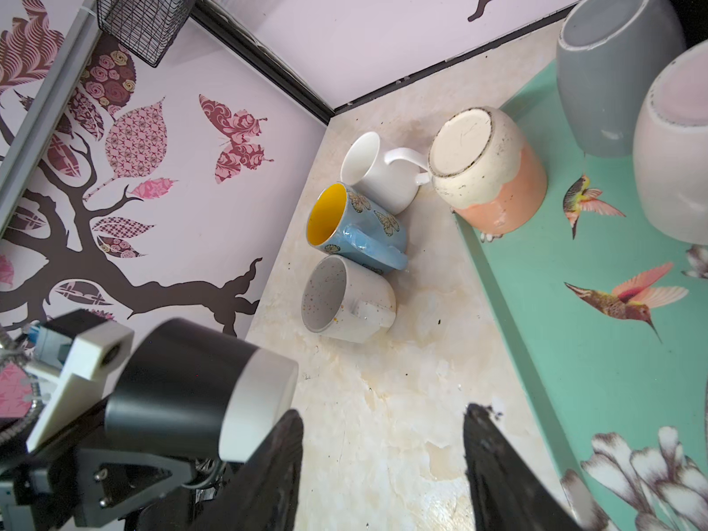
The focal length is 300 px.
Estimate how far the handle at x=388, y=255 sits to the left or right of the gripper tips. Give it in millimeters. Return JSON. Count right as positive. Answer: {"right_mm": 12}
Sideways distance, fingertips to the blue butterfly mug? Give it in millimeters. Return JSON. Positive means right. Answer: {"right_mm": -27}
need to line the fingers up with the tray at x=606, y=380, which way, left or right? Return JSON. Answer: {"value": "right"}
